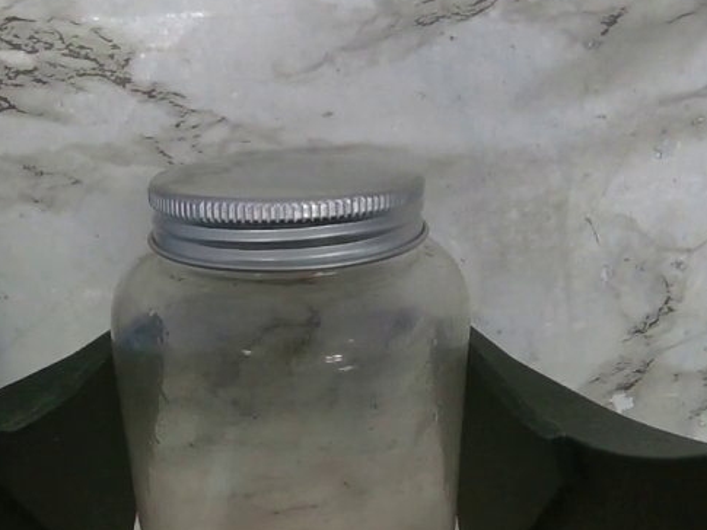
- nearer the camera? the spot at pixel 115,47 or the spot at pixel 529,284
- the spot at pixel 115,47
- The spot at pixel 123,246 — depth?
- That's 0.149 m.
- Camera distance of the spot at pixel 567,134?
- Its depth is about 0.150 m.
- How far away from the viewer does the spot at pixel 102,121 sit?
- Roughly 0.138 m from the viewpoint.
